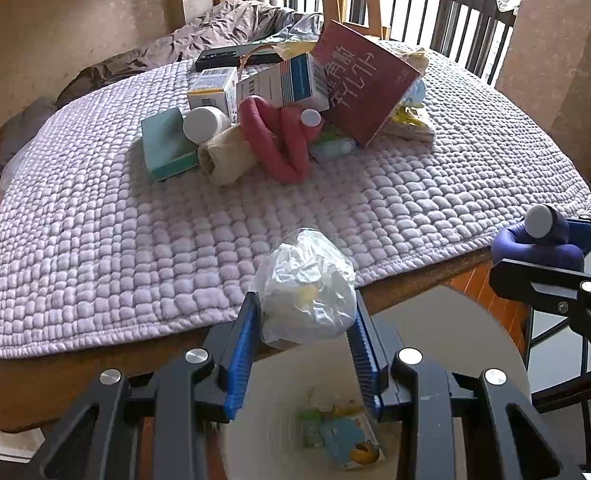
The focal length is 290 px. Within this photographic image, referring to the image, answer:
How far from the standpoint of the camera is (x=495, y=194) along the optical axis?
0.663 ft

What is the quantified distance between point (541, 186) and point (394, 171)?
6.71 inches

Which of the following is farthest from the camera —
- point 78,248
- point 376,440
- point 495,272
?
point 376,440

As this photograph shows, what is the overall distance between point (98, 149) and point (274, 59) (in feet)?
0.83

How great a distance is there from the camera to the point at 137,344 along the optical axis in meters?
0.14

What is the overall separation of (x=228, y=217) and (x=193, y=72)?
0.28m

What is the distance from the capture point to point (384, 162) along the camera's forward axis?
22.0 cm

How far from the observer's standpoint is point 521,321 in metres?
0.91

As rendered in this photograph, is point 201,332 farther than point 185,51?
No

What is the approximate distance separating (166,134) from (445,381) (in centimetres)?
25.5

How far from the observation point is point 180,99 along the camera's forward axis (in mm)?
293

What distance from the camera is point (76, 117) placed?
298 mm

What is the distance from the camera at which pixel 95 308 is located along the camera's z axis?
0.14 m

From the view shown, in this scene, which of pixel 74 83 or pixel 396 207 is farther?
pixel 74 83

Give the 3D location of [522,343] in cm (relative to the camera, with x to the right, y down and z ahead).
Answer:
(90.5, 42.2, 84.9)

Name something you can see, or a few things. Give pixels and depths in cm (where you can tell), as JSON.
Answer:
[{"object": "crumpled bag", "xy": [306, 291], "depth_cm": 10.2}, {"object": "quilted mat", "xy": [161, 237], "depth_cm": 17.7}, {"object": "red box", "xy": [365, 85], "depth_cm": 20.1}, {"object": "white bin", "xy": [470, 327]}, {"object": "pink tube", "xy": [274, 137], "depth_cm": 19.5}]

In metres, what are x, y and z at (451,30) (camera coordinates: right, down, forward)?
(1.083, -1.458, 1.422)

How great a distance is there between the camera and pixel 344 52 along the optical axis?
197 mm
